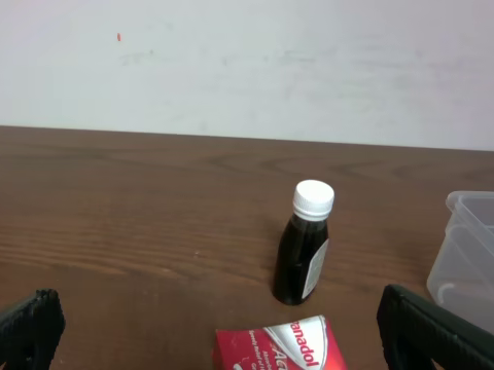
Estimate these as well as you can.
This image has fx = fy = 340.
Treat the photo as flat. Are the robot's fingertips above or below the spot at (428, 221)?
below

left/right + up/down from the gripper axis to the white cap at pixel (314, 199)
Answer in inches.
right 3.0, down 1.9

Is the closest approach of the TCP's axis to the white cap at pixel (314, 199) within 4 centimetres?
no

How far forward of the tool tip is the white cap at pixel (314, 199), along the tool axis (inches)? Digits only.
6.0

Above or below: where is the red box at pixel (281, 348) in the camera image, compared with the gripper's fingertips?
below

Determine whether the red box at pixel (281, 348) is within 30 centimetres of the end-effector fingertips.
yes

